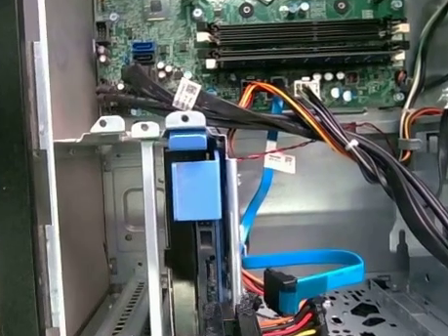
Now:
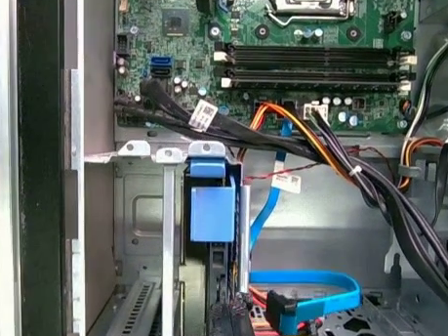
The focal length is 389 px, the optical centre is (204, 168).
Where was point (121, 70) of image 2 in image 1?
[102, 59]
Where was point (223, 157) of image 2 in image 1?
[203, 128]
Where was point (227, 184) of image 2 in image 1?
[211, 157]
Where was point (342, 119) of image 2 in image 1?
[335, 95]
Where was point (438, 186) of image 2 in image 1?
[441, 155]
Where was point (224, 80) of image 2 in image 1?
[208, 61]
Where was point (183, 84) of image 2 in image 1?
[167, 69]
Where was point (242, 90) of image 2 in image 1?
[229, 71]
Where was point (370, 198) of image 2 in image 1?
[369, 173]
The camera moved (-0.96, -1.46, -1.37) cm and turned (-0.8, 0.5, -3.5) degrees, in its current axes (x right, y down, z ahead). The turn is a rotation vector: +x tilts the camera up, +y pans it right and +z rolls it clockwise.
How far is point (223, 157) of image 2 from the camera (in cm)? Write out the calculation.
In image 1: (203, 128)
Lens distortion: small
With the camera's turn undone = (203, 128) rotated by (0.8, -0.5, 3.5) degrees = (202, 122)
Disparity in y = 122 - 157 = -35 px
Pixels from centre = 122 - 168 = -46 px
Depth = (focal length × move down - pixels from centre × move ahead) / disparity = (389 × (-1.46) - (-46) × (-1.37)) / (-35) = (-567.94 - 63.02) / (-35) = -630.96 / (-35) = 18.0 cm
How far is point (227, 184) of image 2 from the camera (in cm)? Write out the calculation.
In image 1: (211, 157)
Lens distortion: small
With the camera's turn undone = (211, 157) rotated by (0.8, -0.5, 3.5) degrees = (208, 152)
Disparity in y = 152 - 184 = -32 px
Pixels from centre = 152 - 168 = -16 px
Depth = (focal length × move down - pixels from centre × move ahead) / disparity = (389 × (-1.46) - (-16) × (-1.37)) / (-32) = (-567.94 - 21.92) / (-32) = -589.86 / (-32) = 18.4 cm
